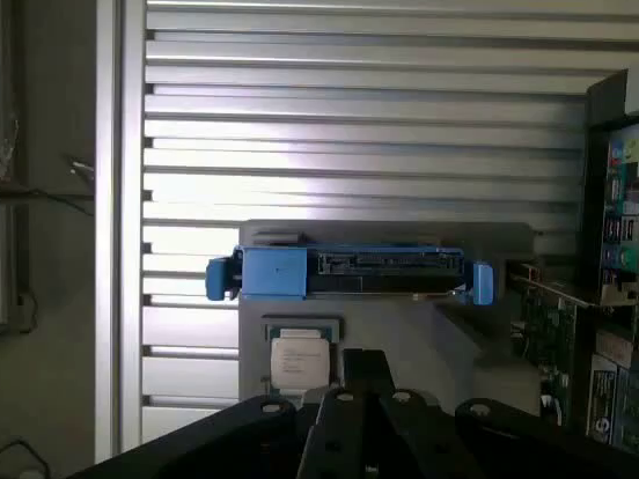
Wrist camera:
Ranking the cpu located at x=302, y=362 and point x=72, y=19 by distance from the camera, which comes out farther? Point x=72, y=19
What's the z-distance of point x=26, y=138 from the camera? 114.7 cm
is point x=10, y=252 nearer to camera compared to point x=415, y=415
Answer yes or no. No
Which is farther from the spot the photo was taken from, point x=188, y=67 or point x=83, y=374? Point x=83, y=374
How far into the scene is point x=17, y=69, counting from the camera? 113.3 cm
